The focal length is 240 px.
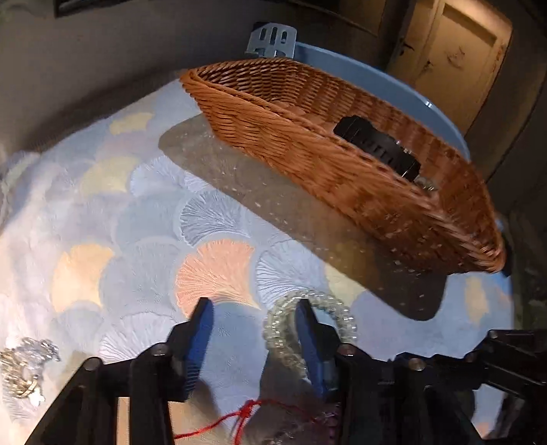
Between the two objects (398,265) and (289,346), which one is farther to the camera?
(398,265)

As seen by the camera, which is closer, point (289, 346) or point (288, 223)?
point (289, 346)

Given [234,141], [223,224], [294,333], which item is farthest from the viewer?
[234,141]

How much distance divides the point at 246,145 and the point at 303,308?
0.141 m

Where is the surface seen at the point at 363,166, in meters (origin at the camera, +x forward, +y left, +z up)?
(0.119, -0.048, 0.030)

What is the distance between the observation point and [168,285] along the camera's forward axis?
0.125 m

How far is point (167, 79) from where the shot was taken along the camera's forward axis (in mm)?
261

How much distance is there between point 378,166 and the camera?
0.120m

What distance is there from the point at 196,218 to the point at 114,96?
234mm

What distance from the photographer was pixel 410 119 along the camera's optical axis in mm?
229

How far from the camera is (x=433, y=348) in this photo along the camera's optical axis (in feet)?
0.412

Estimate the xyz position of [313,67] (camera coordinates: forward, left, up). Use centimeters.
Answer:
(26.1, -5.5, 20.4)

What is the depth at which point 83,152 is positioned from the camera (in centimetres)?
17.5

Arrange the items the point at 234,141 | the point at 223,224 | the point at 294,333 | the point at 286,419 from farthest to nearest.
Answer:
1. the point at 234,141
2. the point at 223,224
3. the point at 294,333
4. the point at 286,419

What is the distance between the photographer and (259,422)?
88 millimetres

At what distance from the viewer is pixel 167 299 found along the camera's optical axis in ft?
0.393

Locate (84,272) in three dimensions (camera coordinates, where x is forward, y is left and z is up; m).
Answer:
(0.115, 0.122, -0.030)

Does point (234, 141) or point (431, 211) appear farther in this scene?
point (234, 141)

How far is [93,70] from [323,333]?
36.1cm

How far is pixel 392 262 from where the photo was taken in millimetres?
165

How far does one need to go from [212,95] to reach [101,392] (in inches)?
6.90

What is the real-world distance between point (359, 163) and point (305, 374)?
11.7cm

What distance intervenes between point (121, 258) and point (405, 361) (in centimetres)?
16.4
